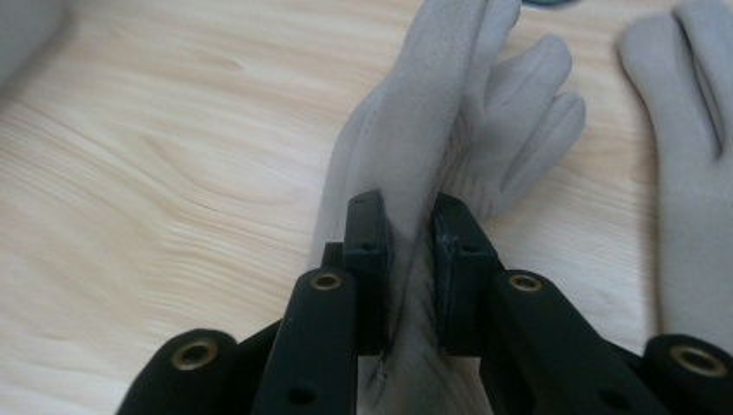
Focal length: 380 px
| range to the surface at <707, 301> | 12.0 centimetres |
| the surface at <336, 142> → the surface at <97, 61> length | 16.9 centimetres |
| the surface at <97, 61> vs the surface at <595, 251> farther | The surface at <97, 61> |
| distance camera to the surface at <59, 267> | 16.9 centimetres |
